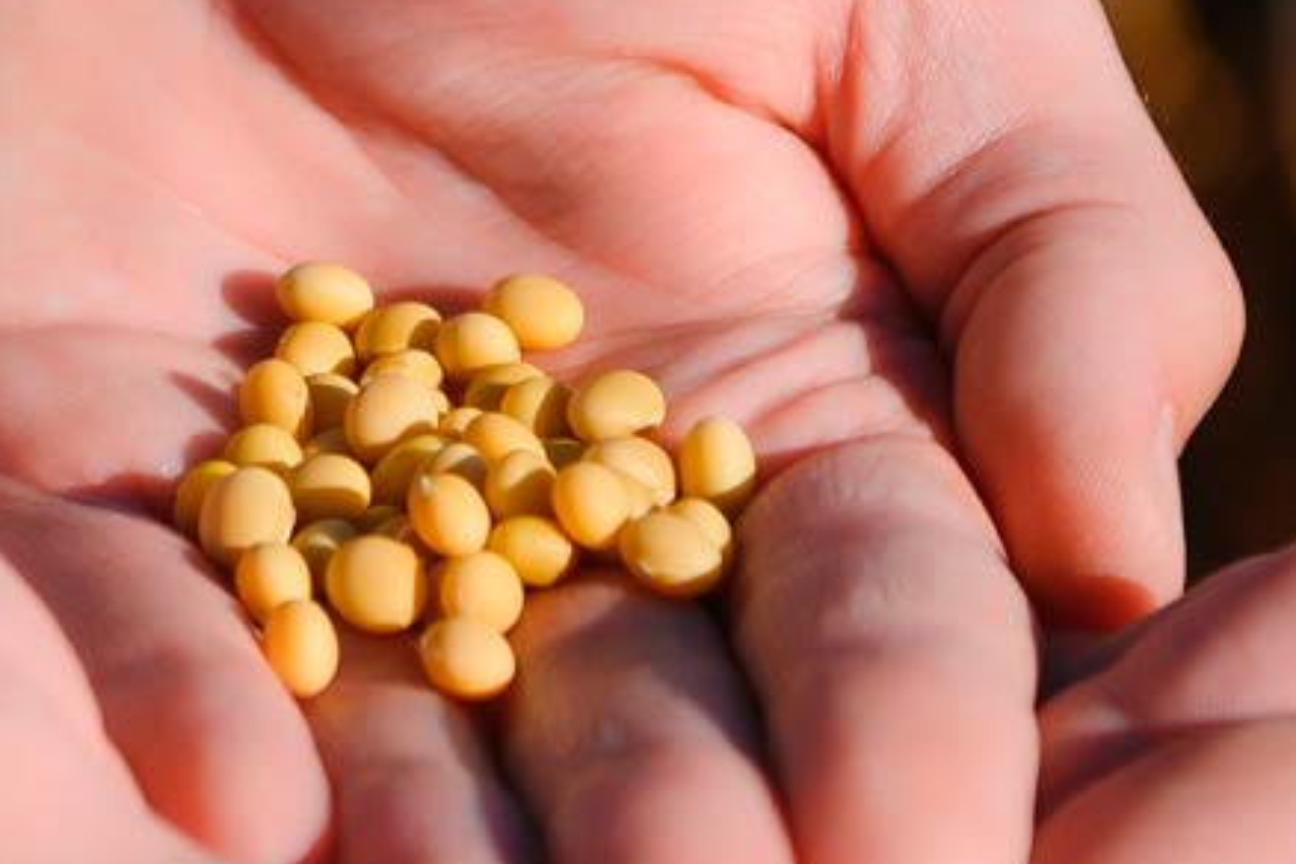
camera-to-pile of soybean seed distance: 373 millimeters
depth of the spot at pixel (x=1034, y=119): 373 millimeters
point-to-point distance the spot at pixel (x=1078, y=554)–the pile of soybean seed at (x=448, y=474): 59 millimeters
